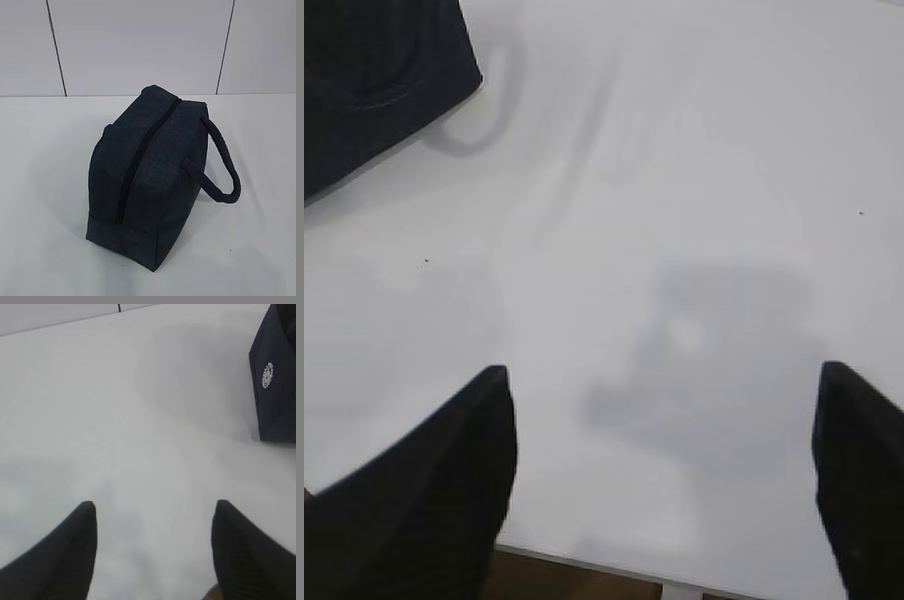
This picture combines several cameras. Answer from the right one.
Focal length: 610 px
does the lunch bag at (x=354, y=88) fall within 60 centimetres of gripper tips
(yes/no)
yes

